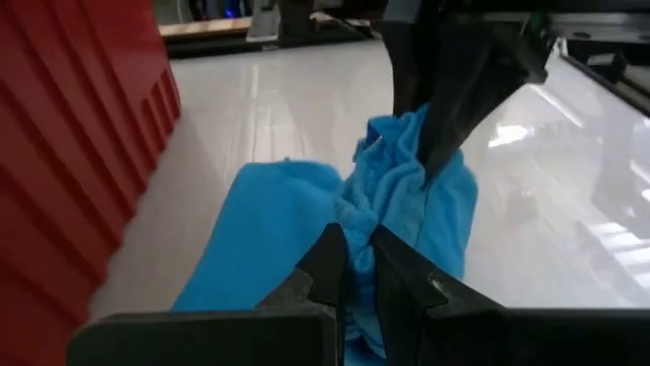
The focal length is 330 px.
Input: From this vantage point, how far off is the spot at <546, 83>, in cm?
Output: 45.3 cm.
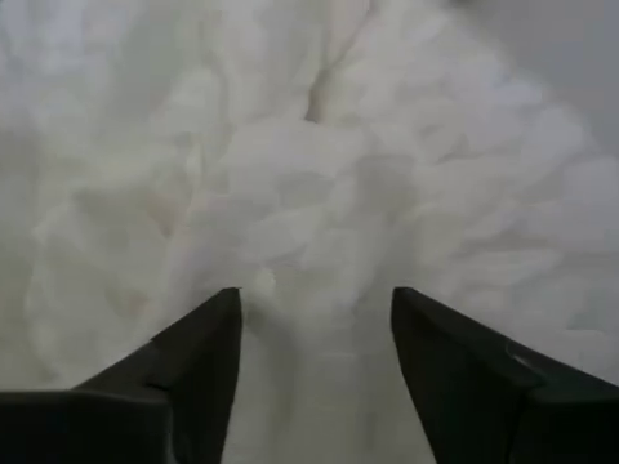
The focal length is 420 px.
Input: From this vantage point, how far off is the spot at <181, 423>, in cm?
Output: 6.1 cm.
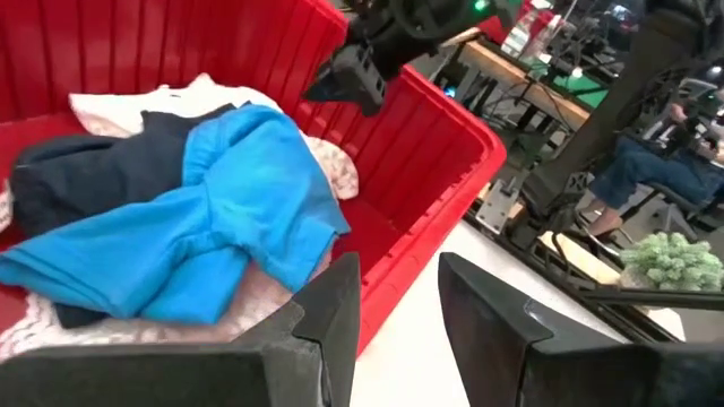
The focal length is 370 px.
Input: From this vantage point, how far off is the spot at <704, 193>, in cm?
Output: 203.9 cm.
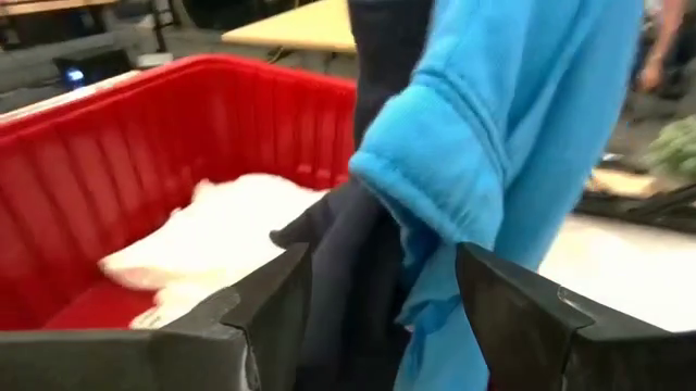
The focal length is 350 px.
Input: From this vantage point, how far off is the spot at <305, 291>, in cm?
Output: 9.6 cm.
